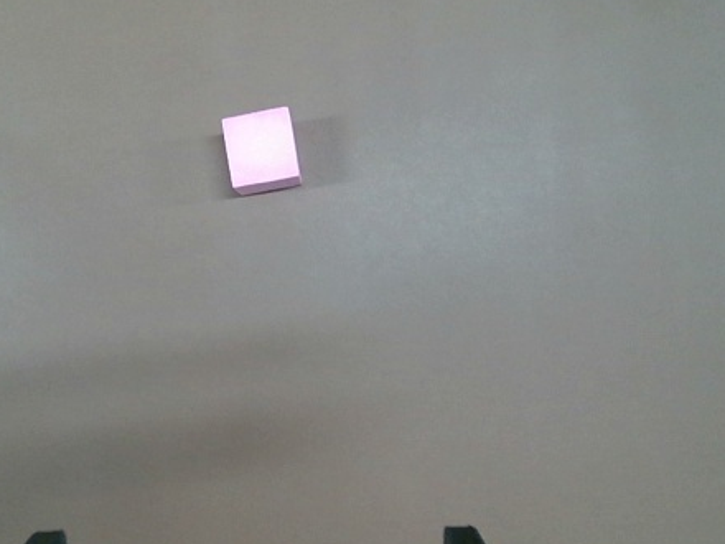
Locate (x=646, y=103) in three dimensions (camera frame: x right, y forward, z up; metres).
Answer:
(0.263, 0.629, 0.157)

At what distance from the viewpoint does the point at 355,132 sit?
0.619m

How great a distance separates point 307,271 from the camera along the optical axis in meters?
0.620

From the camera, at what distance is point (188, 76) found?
2.003 feet

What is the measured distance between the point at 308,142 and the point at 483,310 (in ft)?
0.765

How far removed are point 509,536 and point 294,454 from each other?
229 mm

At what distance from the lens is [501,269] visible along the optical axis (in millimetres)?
628

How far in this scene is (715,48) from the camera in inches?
24.82

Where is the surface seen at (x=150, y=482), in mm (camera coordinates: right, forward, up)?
(-215, 619, -213)

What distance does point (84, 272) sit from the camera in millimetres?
611

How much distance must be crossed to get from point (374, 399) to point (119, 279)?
279 mm

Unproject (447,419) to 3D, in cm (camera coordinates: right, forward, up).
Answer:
(8.2, 63.0, -14.5)

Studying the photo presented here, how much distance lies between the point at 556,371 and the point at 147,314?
404 millimetres

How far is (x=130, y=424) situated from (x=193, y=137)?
0.958 feet

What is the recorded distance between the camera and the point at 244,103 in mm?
613

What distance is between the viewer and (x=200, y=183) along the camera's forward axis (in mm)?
613

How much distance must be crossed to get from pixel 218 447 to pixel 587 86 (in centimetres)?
49.7

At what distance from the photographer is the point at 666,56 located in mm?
629
